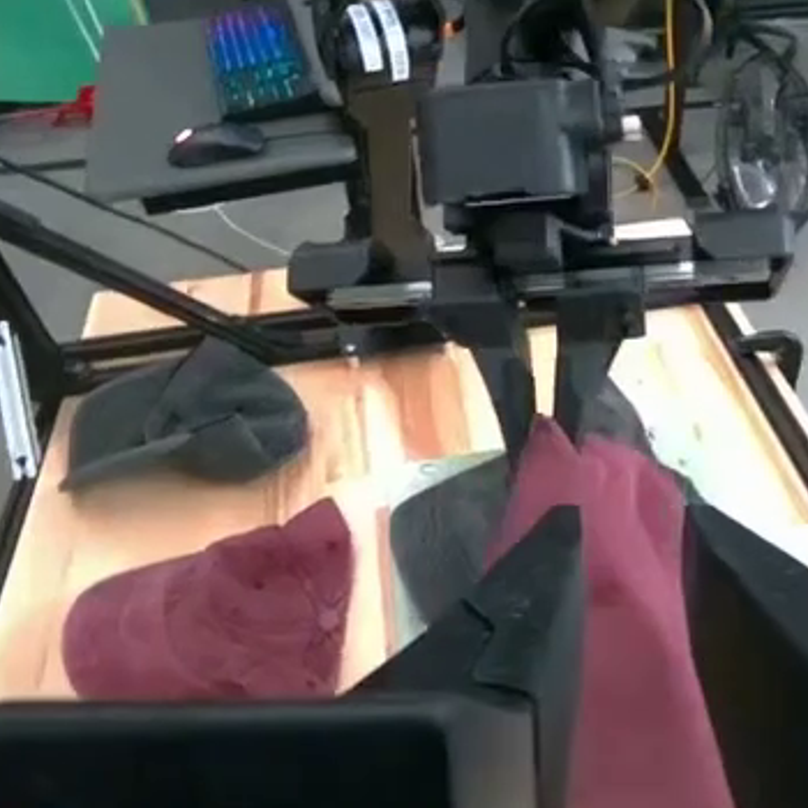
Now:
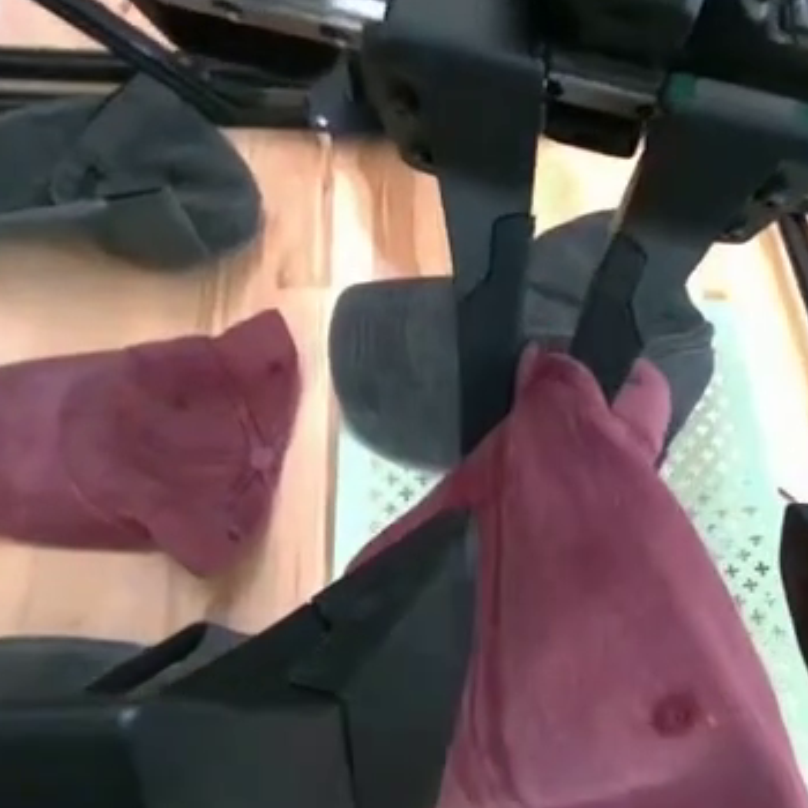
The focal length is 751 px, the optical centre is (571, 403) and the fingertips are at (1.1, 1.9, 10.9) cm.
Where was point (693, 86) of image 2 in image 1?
[579, 275]
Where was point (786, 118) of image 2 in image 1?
[626, 275]
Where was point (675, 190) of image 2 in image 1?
[577, 325]
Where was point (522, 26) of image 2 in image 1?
[491, 275]
